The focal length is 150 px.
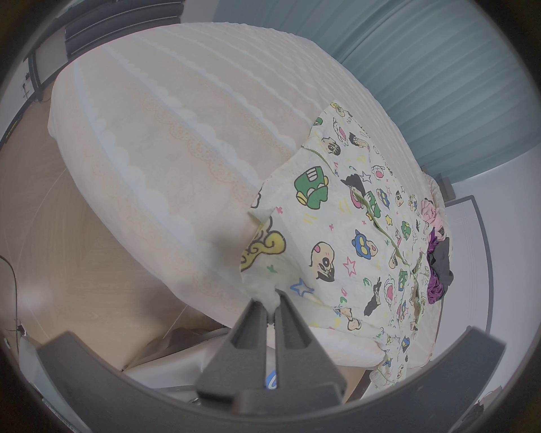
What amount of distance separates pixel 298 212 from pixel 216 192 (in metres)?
0.077

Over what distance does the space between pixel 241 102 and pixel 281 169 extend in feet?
0.356

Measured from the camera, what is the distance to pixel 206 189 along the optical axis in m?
0.115

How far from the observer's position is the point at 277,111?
182 millimetres

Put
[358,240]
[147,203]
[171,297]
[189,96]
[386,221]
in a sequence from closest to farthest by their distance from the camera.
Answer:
1. [147,203]
2. [189,96]
3. [358,240]
4. [386,221]
5. [171,297]

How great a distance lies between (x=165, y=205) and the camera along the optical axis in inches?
3.91

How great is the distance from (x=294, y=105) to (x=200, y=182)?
0.678 feet

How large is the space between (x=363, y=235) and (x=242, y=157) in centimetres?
18.3

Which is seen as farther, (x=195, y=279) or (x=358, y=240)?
(x=358, y=240)

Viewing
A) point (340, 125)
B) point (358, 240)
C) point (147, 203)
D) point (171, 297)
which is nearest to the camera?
point (147, 203)

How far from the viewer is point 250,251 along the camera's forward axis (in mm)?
115

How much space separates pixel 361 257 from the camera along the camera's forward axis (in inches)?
6.61

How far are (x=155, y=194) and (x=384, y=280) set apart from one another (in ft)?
1.041

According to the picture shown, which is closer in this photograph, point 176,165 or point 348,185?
point 176,165

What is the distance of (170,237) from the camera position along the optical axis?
0.099 metres

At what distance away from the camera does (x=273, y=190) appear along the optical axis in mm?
136

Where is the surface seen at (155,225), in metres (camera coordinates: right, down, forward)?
(-0.088, 0.007, 0.096)

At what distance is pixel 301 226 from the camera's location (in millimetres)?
134

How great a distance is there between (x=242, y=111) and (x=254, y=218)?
13.4 cm

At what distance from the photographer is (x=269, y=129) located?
164 mm

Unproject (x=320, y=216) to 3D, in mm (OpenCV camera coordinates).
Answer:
(53, 0, 149)

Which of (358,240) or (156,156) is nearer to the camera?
(156,156)

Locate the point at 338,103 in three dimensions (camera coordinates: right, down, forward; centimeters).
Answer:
(18.5, -30.0, 30.6)
